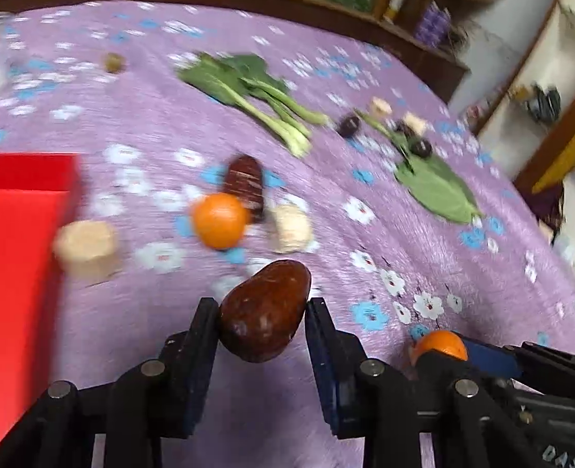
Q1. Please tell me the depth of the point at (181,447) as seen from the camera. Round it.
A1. Estimated at 0.12 m.

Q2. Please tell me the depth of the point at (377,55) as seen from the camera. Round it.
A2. Estimated at 0.60 m.

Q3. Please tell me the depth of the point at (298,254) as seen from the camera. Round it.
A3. Estimated at 0.21 m.

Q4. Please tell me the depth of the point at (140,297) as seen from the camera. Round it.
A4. Estimated at 0.16 m.

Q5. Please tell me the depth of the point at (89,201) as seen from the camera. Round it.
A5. Estimated at 0.18 m.

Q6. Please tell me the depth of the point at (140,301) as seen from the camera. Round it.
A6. Estimated at 0.16 m.

